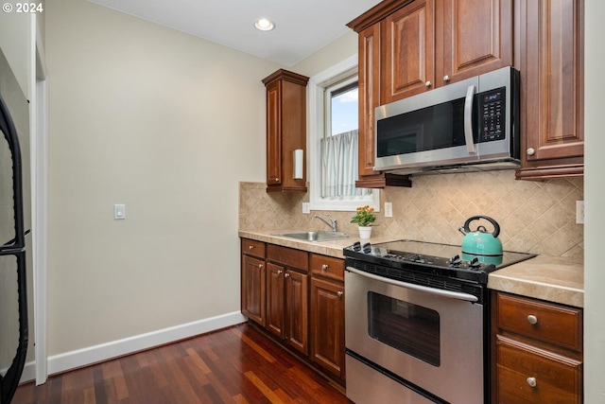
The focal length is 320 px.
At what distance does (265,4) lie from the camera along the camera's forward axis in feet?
8.12

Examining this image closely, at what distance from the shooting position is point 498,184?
1879 mm

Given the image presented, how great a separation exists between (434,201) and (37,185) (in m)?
2.75

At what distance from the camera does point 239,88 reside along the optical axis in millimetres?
3230

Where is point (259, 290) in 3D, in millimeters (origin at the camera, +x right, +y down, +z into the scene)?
(-391, 808, 2863)

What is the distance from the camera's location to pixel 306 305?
2.29 meters

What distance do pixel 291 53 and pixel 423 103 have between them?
1.95 m

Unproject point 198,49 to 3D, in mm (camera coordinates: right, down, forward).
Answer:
(-983, -1432, 2965)

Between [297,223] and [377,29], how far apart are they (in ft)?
6.70

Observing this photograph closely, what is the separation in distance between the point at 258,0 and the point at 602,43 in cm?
226

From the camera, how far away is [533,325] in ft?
3.94

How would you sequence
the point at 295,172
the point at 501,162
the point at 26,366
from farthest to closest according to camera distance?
the point at 295,172 → the point at 26,366 → the point at 501,162

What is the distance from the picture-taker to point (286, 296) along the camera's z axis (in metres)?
2.49

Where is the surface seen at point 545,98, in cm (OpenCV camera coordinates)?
(109, -46, 141)

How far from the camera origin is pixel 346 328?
194 cm

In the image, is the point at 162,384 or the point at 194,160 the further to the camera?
the point at 194,160

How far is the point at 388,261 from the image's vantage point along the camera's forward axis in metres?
1.65

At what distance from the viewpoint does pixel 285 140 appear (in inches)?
126

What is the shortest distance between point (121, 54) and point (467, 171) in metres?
2.78

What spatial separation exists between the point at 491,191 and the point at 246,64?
2.59 meters

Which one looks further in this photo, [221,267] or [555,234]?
[221,267]

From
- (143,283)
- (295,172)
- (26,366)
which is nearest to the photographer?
(26,366)

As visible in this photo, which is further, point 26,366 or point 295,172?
point 295,172
